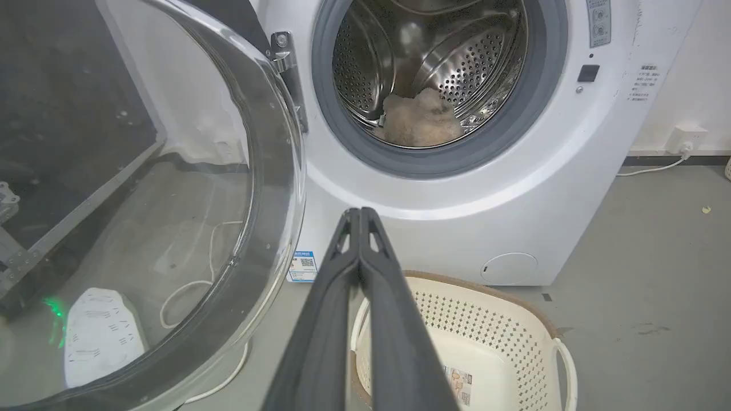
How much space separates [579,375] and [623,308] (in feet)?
0.71

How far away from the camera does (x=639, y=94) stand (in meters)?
0.35

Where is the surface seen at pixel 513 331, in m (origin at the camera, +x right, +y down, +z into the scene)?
(0.269, 0.238, 0.491)

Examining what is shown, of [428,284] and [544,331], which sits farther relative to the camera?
[428,284]

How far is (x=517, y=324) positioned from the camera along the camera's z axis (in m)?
0.48

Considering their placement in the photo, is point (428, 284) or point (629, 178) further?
point (629, 178)

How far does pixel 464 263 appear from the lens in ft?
1.92

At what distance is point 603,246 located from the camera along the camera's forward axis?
72.9 cm

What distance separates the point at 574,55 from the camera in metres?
0.35

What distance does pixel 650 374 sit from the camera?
0.48 m

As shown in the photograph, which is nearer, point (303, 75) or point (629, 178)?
point (303, 75)

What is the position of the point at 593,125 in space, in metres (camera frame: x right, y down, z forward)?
(0.334, -0.107, 0.390)

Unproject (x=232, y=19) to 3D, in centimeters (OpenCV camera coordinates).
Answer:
(-12.7, -17.5, 26.3)

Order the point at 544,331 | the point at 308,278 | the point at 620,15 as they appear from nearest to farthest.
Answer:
the point at 620,15 < the point at 544,331 < the point at 308,278

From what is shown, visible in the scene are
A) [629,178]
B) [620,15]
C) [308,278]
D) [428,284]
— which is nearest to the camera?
[620,15]

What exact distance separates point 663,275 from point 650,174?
52.6 centimetres

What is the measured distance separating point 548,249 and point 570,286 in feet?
0.64

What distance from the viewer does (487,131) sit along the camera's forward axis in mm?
457

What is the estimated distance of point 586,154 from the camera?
41.3 cm

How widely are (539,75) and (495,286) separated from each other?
48.4 cm

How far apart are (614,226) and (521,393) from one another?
620mm

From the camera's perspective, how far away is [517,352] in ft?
1.62

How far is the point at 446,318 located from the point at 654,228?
28.35 inches
